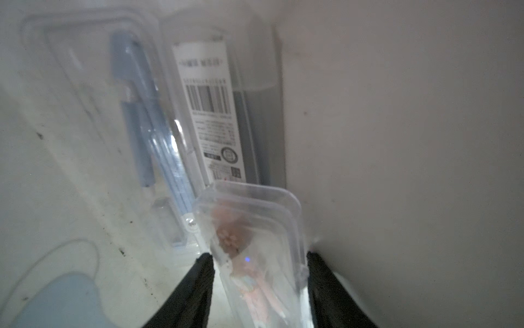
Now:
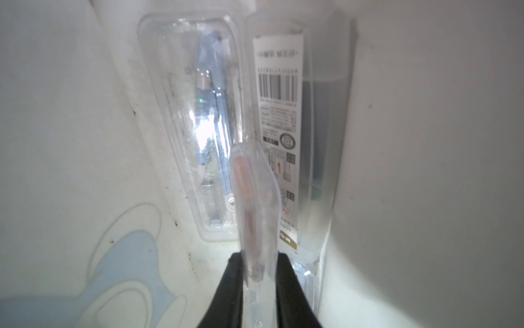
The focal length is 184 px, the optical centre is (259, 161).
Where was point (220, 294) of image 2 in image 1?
on the gripper
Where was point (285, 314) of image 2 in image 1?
on the gripper
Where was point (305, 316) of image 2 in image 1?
on the gripper
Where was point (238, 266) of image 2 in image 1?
on the gripper
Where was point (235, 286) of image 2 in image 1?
on the gripper
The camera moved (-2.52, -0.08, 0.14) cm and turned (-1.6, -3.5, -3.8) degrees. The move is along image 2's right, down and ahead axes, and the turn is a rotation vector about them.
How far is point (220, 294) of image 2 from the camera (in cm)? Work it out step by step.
Same point in image 1: it moves with the camera, so can't triangulate
Depth ≈ 6.8 cm
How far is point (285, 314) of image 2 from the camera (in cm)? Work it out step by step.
Same point in image 1: it moves with the camera, so can't triangulate
Depth ≈ 6.2 cm
